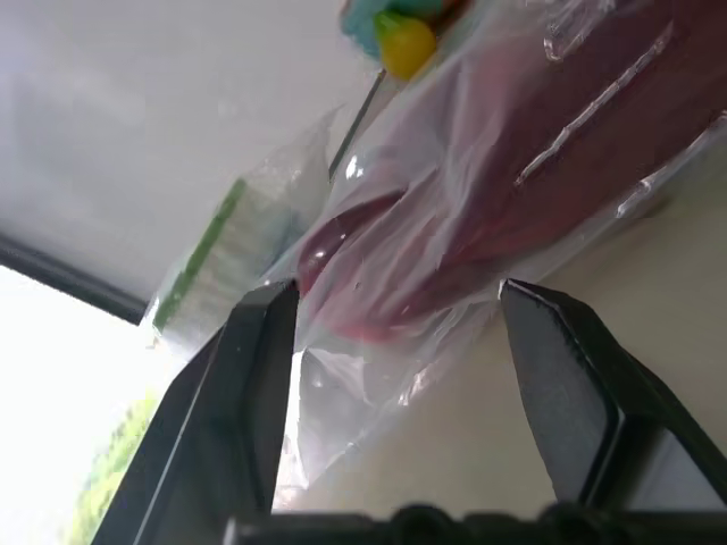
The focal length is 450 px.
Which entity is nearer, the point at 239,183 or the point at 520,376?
the point at 520,376

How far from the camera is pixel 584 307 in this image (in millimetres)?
81

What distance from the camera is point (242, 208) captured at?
395mm

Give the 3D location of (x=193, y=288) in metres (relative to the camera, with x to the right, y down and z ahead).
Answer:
(-0.133, 0.012, 0.349)

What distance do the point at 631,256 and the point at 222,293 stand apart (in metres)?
0.304

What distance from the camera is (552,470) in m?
0.078

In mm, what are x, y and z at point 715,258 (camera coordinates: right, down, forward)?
(75, -3, 94)

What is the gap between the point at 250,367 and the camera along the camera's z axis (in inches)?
2.57

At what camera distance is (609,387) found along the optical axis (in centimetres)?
6.4

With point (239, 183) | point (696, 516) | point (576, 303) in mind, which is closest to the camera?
point (696, 516)

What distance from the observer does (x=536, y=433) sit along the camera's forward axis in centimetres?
8.7

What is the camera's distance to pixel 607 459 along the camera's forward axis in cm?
6.4

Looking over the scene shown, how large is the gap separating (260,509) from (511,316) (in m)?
0.065

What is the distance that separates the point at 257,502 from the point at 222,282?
305mm

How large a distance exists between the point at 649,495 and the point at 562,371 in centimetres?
2.1

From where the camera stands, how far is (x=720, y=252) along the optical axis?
9.4 cm

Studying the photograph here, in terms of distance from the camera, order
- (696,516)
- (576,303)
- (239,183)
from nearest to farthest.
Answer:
(696,516), (576,303), (239,183)

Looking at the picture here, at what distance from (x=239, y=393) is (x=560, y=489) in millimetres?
56

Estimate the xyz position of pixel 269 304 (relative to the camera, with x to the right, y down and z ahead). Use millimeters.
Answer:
(-16, 5, 77)

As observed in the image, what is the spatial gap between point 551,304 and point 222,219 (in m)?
0.343

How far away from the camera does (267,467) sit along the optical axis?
73mm

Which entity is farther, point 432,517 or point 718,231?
point 718,231

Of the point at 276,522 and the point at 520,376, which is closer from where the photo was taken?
the point at 276,522
